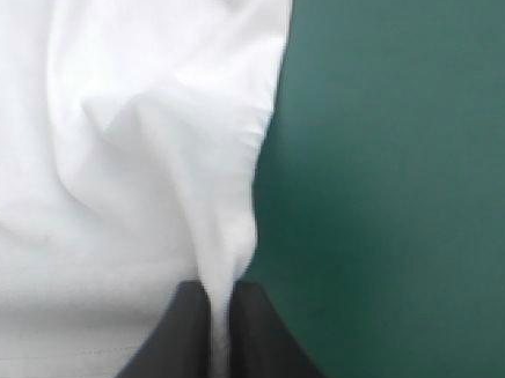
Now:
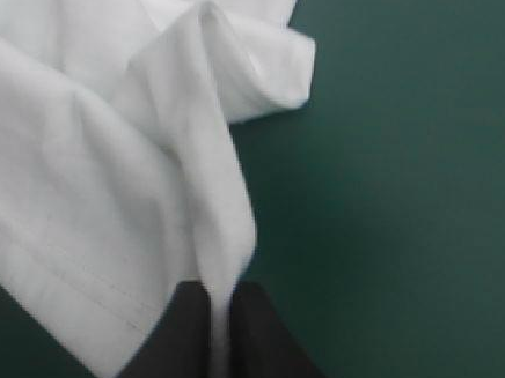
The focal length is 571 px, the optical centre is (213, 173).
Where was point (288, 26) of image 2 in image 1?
out of view
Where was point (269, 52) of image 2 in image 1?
out of view
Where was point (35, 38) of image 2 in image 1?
out of view
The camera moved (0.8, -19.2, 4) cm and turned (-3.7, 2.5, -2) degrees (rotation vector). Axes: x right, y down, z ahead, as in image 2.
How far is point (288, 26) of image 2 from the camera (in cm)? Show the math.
In image 1: out of view, so can't triangulate
Depth: about 21.7 cm
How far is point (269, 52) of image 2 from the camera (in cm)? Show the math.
In image 1: out of view, so can't triangulate
Depth: about 21.2 cm
